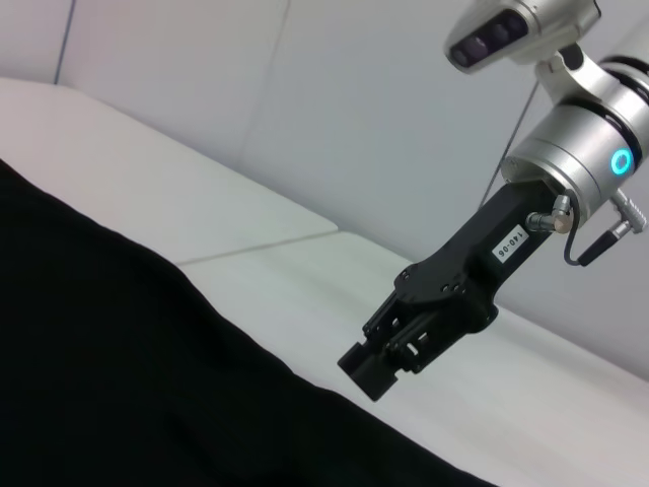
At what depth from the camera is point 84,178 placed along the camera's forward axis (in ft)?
2.29

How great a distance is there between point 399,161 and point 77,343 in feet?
1.92

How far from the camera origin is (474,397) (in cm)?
54.5

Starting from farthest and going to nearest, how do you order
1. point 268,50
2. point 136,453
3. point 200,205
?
point 268,50
point 200,205
point 136,453

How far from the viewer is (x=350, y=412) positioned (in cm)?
43.0

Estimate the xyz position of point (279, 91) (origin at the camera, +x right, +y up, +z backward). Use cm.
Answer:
(-5.8, 23.6, -94.3)

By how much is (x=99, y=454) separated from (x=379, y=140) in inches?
25.91

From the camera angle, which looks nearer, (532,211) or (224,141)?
(532,211)

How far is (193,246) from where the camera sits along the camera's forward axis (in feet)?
2.07

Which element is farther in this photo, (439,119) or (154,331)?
(439,119)

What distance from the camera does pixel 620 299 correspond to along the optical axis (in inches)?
31.14

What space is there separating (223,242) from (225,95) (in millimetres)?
390

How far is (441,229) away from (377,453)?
0.52 m

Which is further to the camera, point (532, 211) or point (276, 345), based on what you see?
point (276, 345)

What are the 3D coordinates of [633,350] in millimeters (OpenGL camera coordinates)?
(400, -132, -791)

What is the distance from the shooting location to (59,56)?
1056 mm

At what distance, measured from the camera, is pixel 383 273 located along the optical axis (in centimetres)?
78.3

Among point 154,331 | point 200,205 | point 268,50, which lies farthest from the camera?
point 268,50

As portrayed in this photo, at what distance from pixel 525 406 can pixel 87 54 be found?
2.944 ft

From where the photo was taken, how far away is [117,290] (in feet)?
1.58

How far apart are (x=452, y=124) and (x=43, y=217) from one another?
536 millimetres

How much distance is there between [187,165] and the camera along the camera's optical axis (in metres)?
0.91

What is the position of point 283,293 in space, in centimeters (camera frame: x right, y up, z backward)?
(-3.3, -4.6, -60.3)
